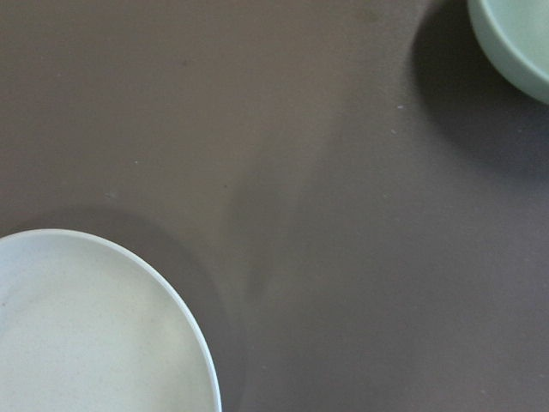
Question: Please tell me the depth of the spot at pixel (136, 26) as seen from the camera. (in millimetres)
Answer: 253 mm

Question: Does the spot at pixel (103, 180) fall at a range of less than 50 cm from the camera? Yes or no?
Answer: Yes

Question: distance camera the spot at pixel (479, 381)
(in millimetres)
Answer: 212 mm

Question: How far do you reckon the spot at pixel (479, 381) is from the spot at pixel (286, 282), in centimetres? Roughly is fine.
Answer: 12 cm

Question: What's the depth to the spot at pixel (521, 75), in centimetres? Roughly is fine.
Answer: 18 cm

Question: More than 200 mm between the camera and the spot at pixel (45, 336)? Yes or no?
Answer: Yes

